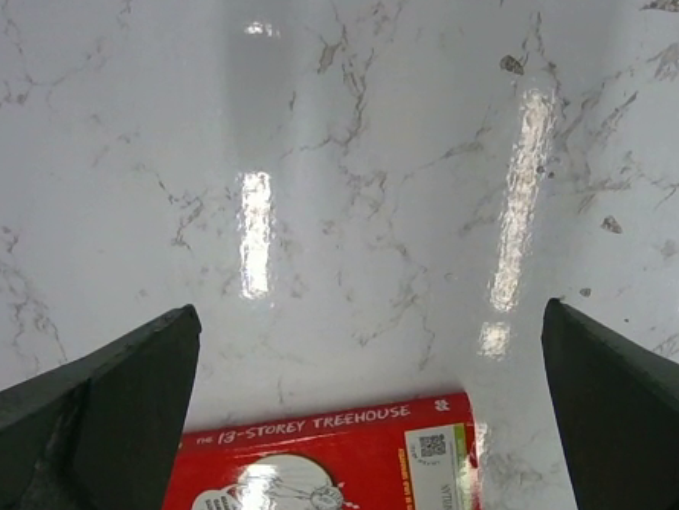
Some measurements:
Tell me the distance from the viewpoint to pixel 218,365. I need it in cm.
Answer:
28.4 centimeters
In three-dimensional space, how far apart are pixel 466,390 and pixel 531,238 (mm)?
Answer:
83 millimeters
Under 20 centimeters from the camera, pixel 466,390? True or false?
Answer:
false
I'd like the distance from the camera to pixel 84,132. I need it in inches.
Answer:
9.5 inches
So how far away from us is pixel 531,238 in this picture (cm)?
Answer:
26.0 centimeters
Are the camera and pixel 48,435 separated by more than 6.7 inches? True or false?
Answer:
false
